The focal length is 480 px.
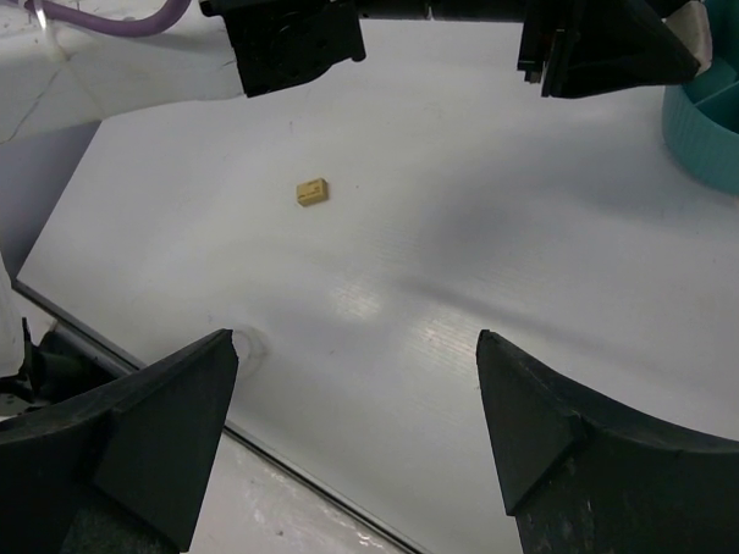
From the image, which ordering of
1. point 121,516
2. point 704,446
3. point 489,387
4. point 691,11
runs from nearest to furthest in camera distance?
1. point 704,446
2. point 121,516
3. point 489,387
4. point 691,11

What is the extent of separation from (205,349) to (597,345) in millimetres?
337

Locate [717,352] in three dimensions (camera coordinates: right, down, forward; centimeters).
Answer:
(25.3, 5.5, 34.3)

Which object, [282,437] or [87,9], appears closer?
[87,9]

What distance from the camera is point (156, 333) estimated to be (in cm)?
56.9

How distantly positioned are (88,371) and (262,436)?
0.256 metres

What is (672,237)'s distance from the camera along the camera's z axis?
14.83 inches

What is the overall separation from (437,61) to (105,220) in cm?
49.5

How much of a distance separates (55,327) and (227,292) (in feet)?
0.922

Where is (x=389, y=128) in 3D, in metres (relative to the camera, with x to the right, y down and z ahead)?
(0.021, -0.161, 0.521)

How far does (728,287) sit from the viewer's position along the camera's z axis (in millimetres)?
352

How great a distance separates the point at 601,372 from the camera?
36.9 centimetres

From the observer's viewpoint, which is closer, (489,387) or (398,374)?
(489,387)

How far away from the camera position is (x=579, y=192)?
41.7 centimetres

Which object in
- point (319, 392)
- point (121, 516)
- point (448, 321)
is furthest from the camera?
point (319, 392)

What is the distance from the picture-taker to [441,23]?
0.534 metres

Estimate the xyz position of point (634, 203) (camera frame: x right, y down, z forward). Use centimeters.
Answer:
(22.1, -6.2, 39.6)

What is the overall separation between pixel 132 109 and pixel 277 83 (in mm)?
84

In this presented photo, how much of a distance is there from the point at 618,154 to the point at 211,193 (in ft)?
1.491

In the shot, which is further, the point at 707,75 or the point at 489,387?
the point at 707,75

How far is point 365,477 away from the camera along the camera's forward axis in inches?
16.47

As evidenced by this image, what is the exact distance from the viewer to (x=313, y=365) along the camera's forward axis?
0.472 metres

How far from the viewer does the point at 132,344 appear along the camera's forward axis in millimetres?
579
